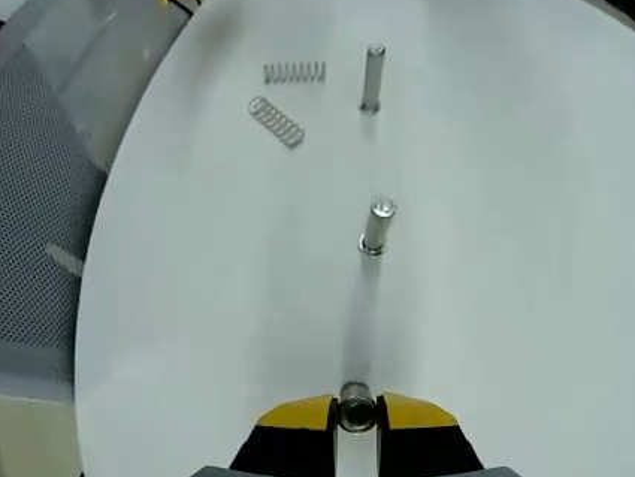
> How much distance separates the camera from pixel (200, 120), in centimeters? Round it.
24 centimeters or so.
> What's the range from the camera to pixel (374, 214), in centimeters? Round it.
Estimated at 14 centimeters.
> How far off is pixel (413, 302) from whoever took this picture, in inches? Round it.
It's roughly 7 inches from the lens.
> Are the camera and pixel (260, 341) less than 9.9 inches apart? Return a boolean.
True
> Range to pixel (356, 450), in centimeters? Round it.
I'd say 15 centimeters.
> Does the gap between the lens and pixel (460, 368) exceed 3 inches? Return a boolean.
True
